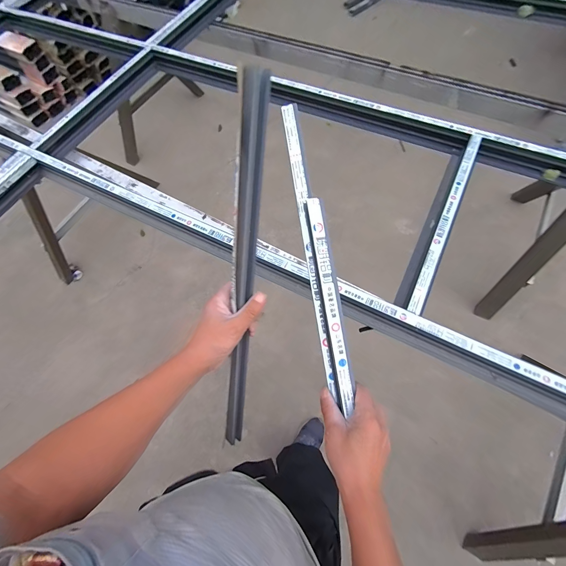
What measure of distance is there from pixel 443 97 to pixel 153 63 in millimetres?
1189

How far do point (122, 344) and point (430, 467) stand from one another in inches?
66.43

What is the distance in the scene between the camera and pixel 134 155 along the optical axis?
2121mm

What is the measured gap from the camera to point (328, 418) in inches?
16.19

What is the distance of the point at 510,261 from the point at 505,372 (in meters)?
1.156

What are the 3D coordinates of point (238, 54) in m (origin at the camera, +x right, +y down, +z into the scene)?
(-0.219, -1.118, 1.373)

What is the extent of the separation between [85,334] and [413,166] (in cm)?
211.6

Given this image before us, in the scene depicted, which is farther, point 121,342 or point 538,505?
point 121,342

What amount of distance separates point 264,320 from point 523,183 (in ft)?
5.912

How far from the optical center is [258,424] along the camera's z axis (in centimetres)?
129.8

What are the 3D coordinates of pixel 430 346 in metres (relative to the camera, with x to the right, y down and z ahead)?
(0.346, 0.149, 0.657)

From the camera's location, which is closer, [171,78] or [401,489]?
[401,489]

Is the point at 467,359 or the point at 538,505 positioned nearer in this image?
the point at 467,359

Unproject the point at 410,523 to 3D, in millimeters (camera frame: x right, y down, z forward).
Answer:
(539, 1022, 1191)

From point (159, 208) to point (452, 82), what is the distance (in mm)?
1144

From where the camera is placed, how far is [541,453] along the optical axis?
1205 millimetres

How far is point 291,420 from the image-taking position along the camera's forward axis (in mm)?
1301

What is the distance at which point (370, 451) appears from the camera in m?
0.367

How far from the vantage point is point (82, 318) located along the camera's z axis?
164.4 centimetres

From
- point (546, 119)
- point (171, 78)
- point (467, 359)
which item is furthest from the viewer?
point (171, 78)

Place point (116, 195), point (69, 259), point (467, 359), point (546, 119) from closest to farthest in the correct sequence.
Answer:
point (467, 359) → point (116, 195) → point (546, 119) → point (69, 259)

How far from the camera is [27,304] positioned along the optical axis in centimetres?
166.9

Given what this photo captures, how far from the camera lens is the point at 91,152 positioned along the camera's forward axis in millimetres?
1915
